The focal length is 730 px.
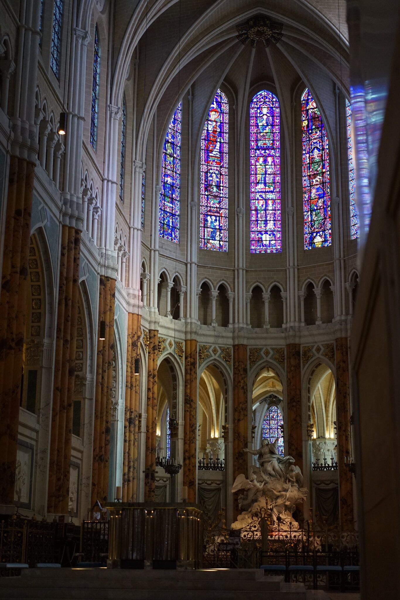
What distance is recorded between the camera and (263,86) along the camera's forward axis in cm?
3102

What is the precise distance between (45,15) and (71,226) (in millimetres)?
4967

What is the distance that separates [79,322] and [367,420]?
1859cm

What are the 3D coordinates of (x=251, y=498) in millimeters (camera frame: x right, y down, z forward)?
(1683, 6542, 24141)

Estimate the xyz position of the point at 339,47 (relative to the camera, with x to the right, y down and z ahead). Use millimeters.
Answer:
(4962, -8952, 26016)

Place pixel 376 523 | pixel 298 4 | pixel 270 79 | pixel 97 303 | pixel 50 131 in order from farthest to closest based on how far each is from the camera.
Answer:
1. pixel 270 79
2. pixel 298 4
3. pixel 97 303
4. pixel 50 131
5. pixel 376 523

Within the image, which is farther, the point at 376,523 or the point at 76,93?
the point at 76,93

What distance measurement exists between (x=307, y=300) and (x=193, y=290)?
14.8 ft

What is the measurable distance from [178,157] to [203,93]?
9.47 feet

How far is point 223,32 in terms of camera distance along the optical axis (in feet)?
91.4

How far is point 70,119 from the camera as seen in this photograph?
1859cm

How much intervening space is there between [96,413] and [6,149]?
8.74m

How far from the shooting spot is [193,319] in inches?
1096

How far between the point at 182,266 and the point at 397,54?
27.1m

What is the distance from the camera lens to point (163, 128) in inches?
1128

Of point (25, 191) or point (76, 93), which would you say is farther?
point (76, 93)

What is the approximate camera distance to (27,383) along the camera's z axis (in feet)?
54.1

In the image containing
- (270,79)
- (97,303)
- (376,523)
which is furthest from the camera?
(270,79)

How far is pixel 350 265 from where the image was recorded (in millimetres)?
27297

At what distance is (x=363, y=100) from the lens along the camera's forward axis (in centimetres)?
229

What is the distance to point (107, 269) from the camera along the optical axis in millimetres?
21766

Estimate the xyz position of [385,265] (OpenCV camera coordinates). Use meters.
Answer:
(0.43, -0.08, 1.71)

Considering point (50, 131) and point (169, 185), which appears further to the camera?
point (169, 185)
